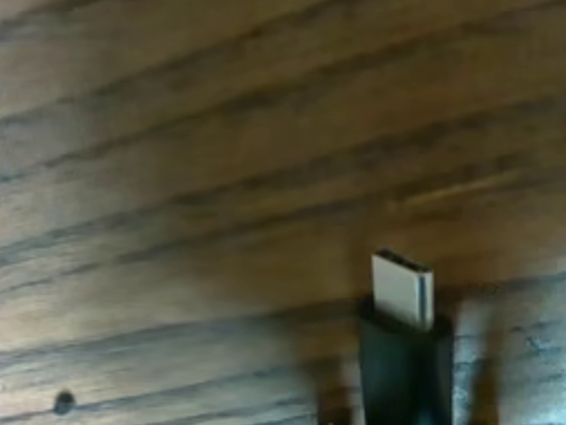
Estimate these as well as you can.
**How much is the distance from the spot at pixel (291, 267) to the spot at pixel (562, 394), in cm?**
roughly 3.8 cm

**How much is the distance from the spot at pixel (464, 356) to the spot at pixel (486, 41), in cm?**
roughly 3.9 cm

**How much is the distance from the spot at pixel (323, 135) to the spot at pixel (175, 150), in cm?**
roughly 1.7 cm

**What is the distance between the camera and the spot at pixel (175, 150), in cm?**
About 8.5 cm from the camera.

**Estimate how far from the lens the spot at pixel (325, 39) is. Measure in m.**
About 0.076 m.

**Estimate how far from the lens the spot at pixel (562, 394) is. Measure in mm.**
About 88 mm.

